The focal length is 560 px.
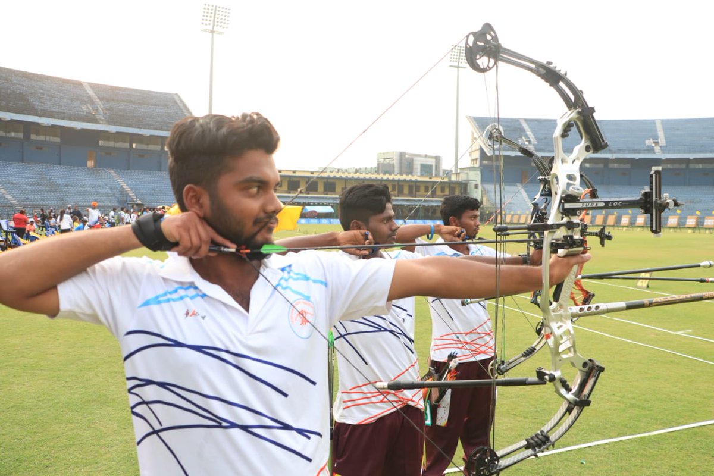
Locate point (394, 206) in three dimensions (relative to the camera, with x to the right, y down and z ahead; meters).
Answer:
(3.08, -2.59, 45.69)

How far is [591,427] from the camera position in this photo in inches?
188

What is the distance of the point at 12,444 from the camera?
164 inches

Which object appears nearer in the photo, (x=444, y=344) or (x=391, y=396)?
(x=391, y=396)

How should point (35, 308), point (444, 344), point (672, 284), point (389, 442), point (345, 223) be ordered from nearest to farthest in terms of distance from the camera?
point (35, 308), point (389, 442), point (345, 223), point (444, 344), point (672, 284)

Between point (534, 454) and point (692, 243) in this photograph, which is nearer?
point (534, 454)

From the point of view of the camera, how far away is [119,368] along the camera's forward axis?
6281mm

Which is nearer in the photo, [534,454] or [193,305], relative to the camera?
[193,305]

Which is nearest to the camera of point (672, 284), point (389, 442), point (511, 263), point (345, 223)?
point (511, 263)

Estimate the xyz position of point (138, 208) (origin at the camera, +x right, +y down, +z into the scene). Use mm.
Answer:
(-14137, -1909, 36375)

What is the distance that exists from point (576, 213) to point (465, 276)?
2.79 feet

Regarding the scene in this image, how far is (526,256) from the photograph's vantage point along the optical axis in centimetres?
244

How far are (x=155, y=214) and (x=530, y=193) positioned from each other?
54096 mm

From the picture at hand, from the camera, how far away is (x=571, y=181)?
2.45 metres

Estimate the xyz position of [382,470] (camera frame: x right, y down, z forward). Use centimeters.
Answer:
(13, 120, 290)

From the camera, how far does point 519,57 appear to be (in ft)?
8.34

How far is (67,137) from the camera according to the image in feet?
139

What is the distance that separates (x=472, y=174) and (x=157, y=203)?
93.4 ft

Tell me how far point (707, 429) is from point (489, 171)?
50.9 m

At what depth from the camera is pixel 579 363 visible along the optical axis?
7.90 ft

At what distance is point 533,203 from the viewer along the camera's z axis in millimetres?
3729

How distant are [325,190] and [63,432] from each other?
48552 mm

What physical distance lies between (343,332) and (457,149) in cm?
3958
